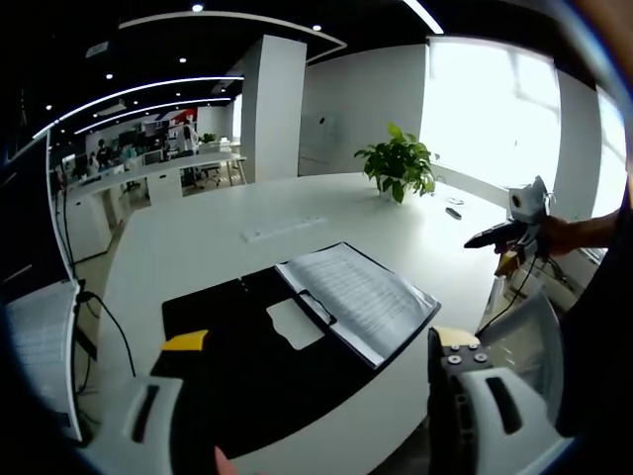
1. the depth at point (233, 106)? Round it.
~5.5 m
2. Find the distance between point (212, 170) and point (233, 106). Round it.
~3.4 m
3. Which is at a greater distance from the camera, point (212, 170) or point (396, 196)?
point (212, 170)
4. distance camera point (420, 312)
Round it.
~0.3 m
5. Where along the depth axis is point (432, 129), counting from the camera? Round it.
~2.0 m
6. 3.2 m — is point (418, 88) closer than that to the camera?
yes
